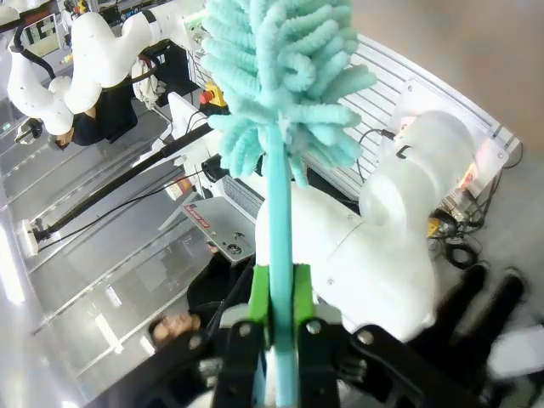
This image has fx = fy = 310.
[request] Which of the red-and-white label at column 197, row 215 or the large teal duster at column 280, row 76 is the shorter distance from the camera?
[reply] large teal duster
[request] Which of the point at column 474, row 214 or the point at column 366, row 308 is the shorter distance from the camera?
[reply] point at column 366, row 308
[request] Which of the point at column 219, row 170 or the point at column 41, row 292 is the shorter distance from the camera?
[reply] point at column 219, row 170
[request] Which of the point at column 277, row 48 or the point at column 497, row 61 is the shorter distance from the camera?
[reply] point at column 277, row 48
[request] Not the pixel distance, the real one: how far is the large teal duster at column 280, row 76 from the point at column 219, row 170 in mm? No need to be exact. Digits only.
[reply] 903
